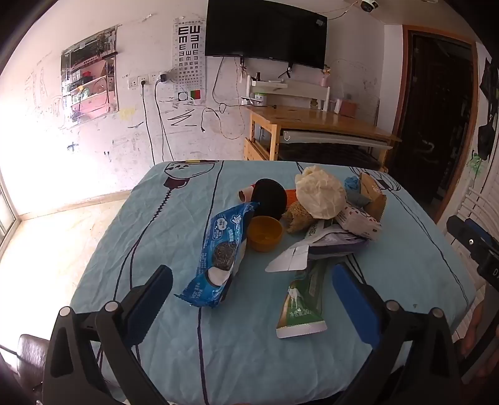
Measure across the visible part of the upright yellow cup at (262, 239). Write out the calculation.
Real size ≈ 4.3 cm
Edges: (259, 252), (269, 216)
Apparent size = √((269 - 259)² + (252 - 216)²) = 37 px
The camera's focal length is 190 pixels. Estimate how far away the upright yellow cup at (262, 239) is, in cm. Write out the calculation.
Distance from the camera = focal length · real size / apparent size = 190 · 4.3 / 37 = 22.1 cm
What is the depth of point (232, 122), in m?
1.394
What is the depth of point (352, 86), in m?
1.381
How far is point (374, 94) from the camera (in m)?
1.474
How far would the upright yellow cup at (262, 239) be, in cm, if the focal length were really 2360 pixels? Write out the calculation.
Distance from the camera = focal length · real size / apparent size = 2360 · 4.3 / 37 = 274.3 cm
